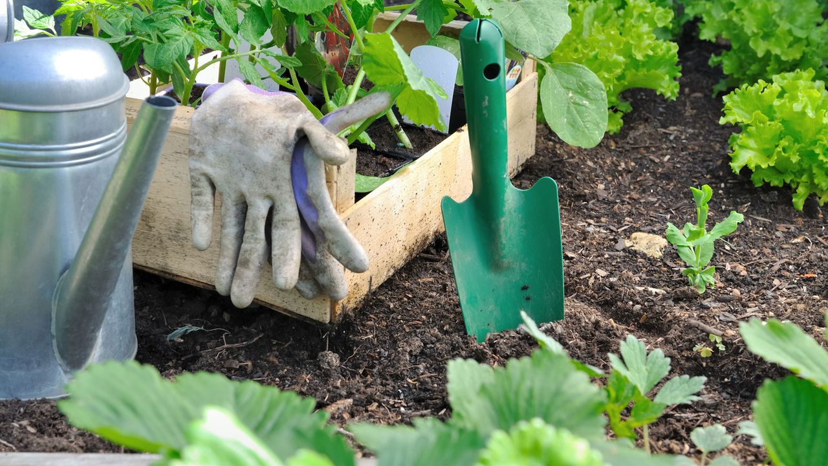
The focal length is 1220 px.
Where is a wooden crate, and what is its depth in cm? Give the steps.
Position in the image: (369, 217)
Opposite edges: (133, 254), (534, 151)
Span in pixels = √((534 − 133)² + (254 − 151)²) = 414 px
Real span ≈ 38.6 cm
Distance = focal length × real span ÷ span in pixels = 1220 × 38.6 ÷ 414 = 113.7 cm
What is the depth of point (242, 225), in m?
1.023
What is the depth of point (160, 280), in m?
1.191
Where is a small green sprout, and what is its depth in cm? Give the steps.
Position in the image: (700, 241)
Opposite edges: (693, 286), (709, 186)
Span in pixels = √((709 − 693)² + (286 − 186)²) = 101 px
Real span ≈ 9.4 cm
Distance = focal length × real span ÷ span in pixels = 1220 × 9.4 ÷ 101 = 113.5 cm
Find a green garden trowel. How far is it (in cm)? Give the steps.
Position in the image: (499, 211)
Opposite edges: (477, 19), (514, 327)
Span in pixels = √((514 − 477)² + (327 − 19)²) = 310 px
Real span ≈ 28.3 cm
Distance = focal length × real span ÷ span in pixels = 1220 × 28.3 ÷ 310 = 111.4 cm
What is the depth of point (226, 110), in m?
1.002
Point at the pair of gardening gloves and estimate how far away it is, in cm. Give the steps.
Position in the image: (272, 190)
Opposite edges: (253, 87), (302, 296)
Span in pixels = √((302 − 253)² + (296 − 87)²) = 215 px
Real span ≈ 17.6 cm
Distance = focal length × real span ÷ span in pixels = 1220 × 17.6 ÷ 215 = 99.9 cm
